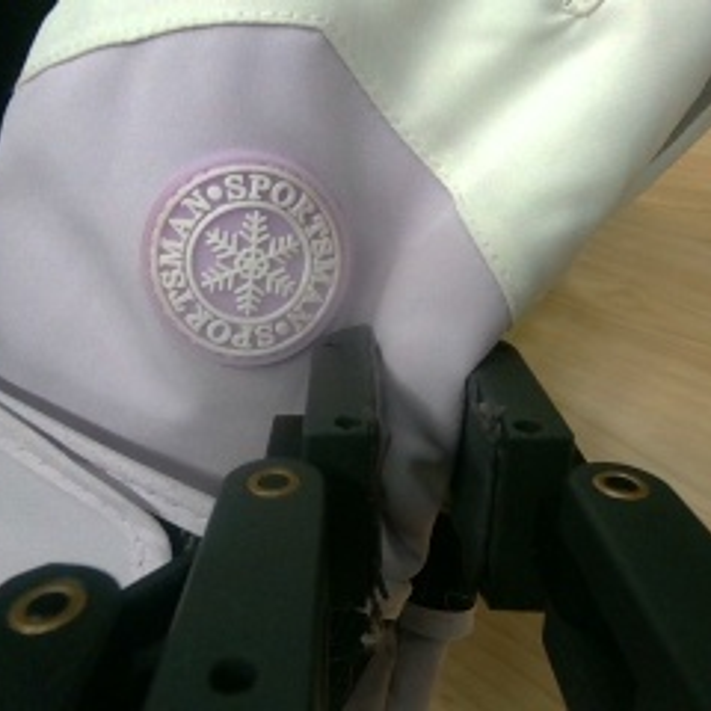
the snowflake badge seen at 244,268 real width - 27 mm
